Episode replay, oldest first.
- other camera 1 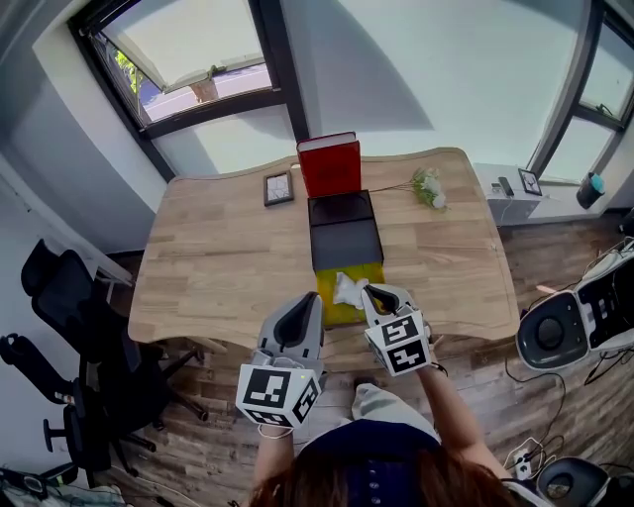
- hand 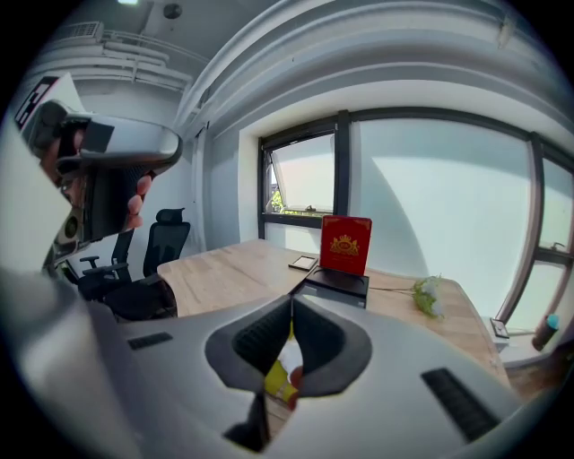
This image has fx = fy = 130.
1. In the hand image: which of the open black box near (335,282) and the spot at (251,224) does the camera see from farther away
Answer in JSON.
{"answer": "spot at (251,224)"}
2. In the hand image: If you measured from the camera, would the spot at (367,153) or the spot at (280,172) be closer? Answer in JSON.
{"answer": "spot at (367,153)"}
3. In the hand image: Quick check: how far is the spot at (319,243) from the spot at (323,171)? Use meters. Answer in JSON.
{"answer_m": 0.68}
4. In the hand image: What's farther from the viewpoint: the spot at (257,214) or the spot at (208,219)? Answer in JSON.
{"answer": "spot at (208,219)"}
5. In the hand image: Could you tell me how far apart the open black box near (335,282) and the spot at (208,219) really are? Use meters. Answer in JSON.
{"answer_m": 1.85}
